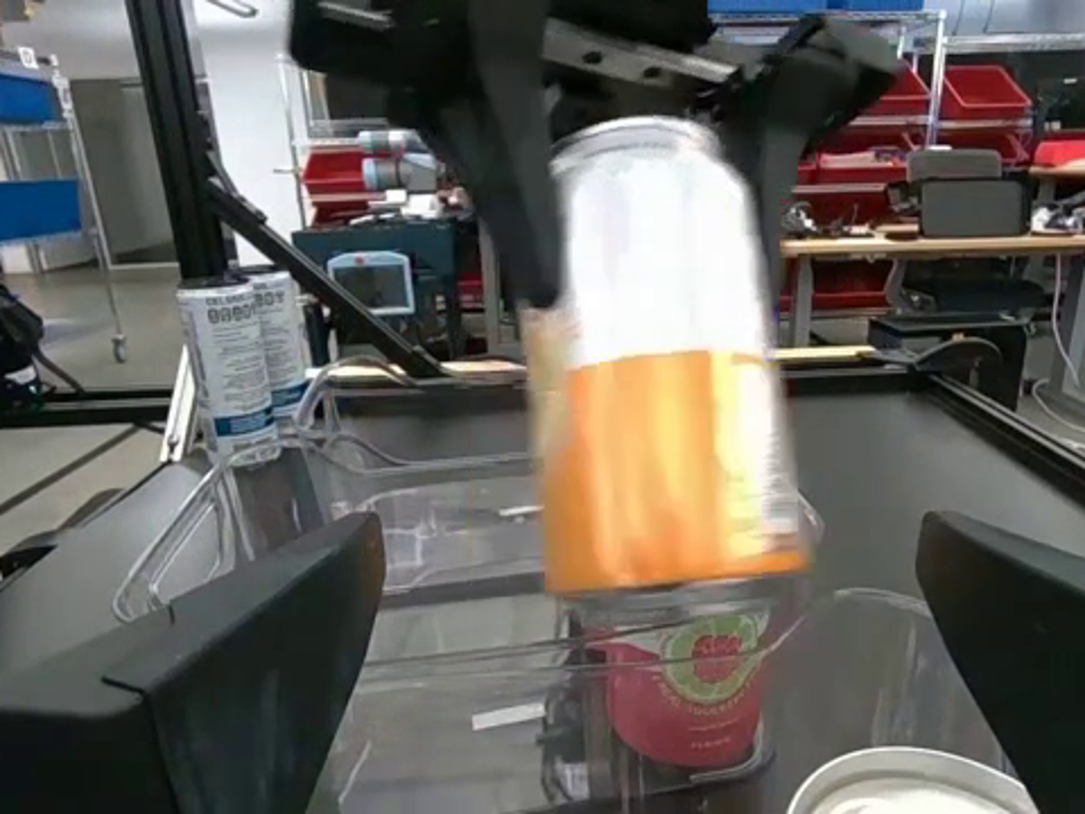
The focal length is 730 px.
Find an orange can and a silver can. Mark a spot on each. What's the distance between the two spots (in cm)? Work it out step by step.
Orange can: at (663, 448), depth ~ 16.0 cm
Silver can: at (215, 297), depth ~ 54.9 cm
Gap in the image plane ~ 31.0 cm
Depth gap = 54.9 - 16.0 = 38.9 cm
Straight-line distance = sqrt(gap in the image plane**2 + depth gap**2) = sqrt(31.0**2 + 38.9**2) = 49.7 cm
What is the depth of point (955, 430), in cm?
65.5
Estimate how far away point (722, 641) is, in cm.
27.3
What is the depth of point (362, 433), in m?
0.685
